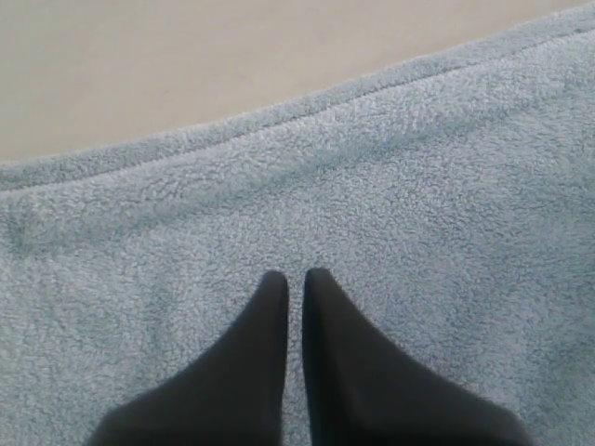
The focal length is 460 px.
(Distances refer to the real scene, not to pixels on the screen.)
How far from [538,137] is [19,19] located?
0.952 feet

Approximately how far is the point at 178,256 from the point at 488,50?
0.20m

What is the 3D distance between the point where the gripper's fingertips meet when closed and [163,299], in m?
0.11

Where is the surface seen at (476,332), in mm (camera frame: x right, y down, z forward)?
(83, 60, 211)

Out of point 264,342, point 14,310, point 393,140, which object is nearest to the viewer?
point 264,342

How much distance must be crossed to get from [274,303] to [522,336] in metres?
0.16

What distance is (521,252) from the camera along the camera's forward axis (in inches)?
8.82

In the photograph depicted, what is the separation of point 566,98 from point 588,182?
0.161 ft

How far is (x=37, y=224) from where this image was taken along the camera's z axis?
8.44 inches

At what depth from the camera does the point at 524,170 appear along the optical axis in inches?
9.32

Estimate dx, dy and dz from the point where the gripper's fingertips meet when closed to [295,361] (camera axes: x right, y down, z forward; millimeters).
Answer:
(-2, 38, 80)

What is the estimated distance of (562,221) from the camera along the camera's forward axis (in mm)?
230

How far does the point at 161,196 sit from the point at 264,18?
0.395 feet

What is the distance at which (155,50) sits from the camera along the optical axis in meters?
0.25

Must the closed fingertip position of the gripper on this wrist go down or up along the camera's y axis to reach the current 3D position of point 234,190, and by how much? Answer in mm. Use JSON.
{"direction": "up", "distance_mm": 37}

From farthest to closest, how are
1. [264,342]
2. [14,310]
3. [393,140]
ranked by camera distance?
[393,140] → [14,310] → [264,342]

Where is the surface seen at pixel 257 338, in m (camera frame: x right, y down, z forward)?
(-0.007, 0.024, 0.080)

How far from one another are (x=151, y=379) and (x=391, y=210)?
5.23 inches

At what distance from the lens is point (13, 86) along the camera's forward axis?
24.2 cm

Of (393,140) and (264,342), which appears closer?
(264,342)

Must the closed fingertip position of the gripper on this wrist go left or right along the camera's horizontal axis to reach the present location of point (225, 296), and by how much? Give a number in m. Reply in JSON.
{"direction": "left", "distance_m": 0.034}

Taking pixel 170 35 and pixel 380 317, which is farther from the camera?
pixel 170 35

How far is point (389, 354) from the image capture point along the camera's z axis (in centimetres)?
7.6

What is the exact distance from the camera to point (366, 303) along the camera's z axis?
21.2cm

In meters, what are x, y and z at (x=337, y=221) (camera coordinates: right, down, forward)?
(0.020, 0.009, 0.223)

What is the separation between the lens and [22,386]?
0.626 ft
